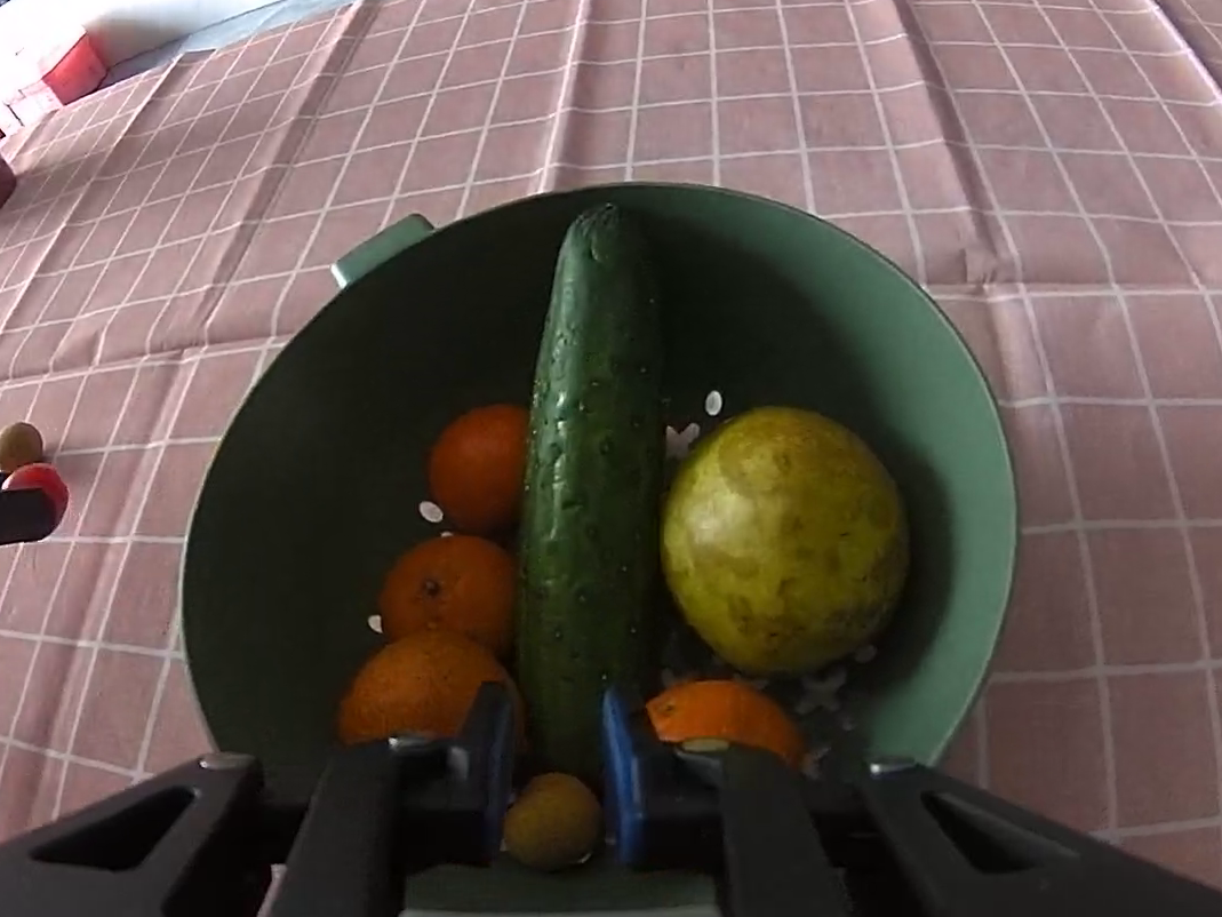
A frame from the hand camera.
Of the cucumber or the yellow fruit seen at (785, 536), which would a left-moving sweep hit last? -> the cucumber
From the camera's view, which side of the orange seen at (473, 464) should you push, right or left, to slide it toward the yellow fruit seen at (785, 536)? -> left
